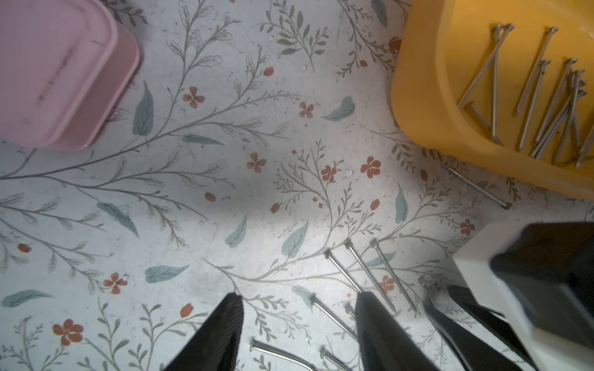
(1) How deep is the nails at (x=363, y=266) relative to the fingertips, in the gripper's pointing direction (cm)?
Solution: 6.2 centimetres
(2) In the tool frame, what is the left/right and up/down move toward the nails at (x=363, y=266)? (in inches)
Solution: right 2.2 inches and down 1.7 inches
